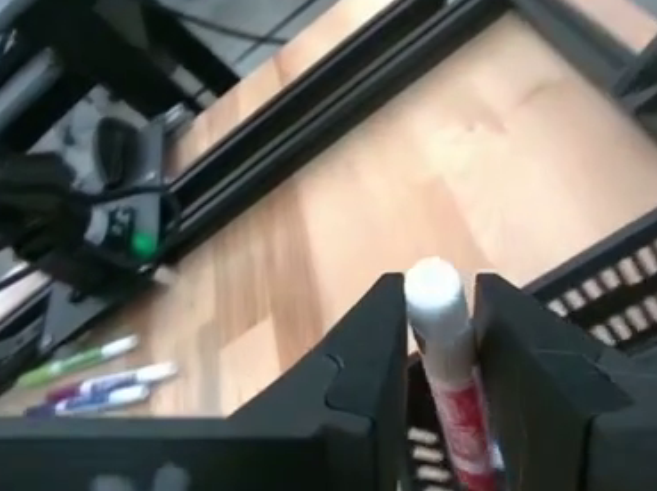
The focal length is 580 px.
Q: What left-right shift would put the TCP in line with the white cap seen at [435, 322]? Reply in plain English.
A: About 2 mm to the left, I think.
